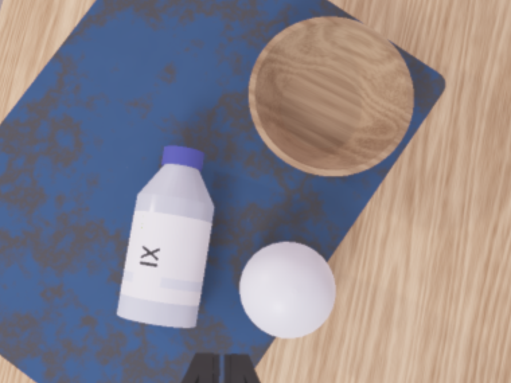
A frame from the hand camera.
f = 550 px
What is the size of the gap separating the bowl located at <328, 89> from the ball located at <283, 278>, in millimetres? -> 51 mm
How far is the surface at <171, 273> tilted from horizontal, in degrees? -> 15°
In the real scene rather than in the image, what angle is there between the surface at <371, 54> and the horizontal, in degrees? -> 58°
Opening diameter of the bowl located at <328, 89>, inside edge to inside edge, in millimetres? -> 111 mm
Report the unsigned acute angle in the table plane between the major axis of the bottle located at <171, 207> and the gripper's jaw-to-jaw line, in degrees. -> 82°
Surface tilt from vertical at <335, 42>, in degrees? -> 34°
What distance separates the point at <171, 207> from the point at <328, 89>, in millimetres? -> 166 mm
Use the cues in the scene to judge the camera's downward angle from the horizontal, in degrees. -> 81°
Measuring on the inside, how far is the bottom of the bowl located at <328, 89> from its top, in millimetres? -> 36 mm
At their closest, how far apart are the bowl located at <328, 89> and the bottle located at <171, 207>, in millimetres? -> 42 mm
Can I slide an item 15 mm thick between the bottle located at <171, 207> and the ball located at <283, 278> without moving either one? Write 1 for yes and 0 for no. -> 1
